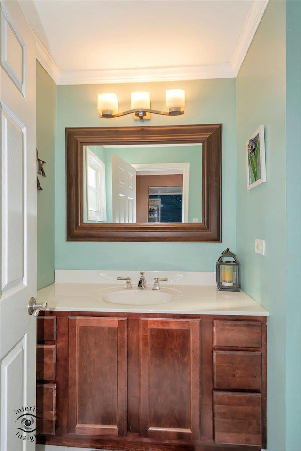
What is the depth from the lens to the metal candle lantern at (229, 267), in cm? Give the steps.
Opposite edges: (227, 248), (228, 290)
Real span across the line of sight ~ 29.7 cm
Apparent span = sqrt((228 - 227)**2 + (290 - 248)**2) = 42 px
Focal length ~ 280 px
Depth = focal length * real span / apparent span = 280 * 29.7 / 42 = 198.0 cm
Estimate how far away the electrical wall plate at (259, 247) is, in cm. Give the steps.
Opposite edges: (259, 239), (259, 254)
Real span across the line of sight ~ 8.9 cm
Apparent span = 254 - 239 = 15 px
Depth = focal length * real span / apparent span = 280 * 8.9 / 15 = 166.1 cm
